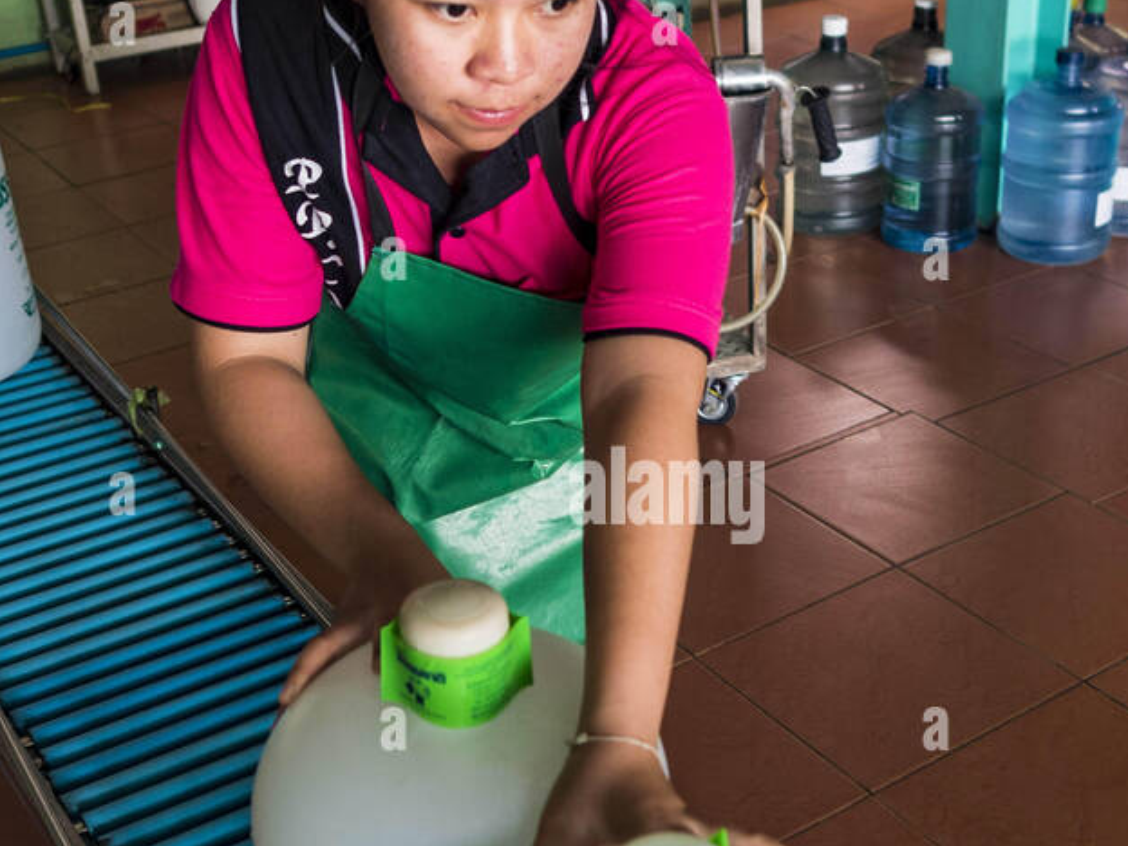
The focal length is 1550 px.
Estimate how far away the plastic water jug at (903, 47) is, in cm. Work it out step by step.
Edges: (933, 0), (891, 97)
Real size ≈ 28.4 cm
Apparent size = √((933 - 891)² + (97 - 0)²) = 106 px
Distance from the camera = focal length × real size / apparent size = 1550 × 28.4 / 106 = 415.3 cm
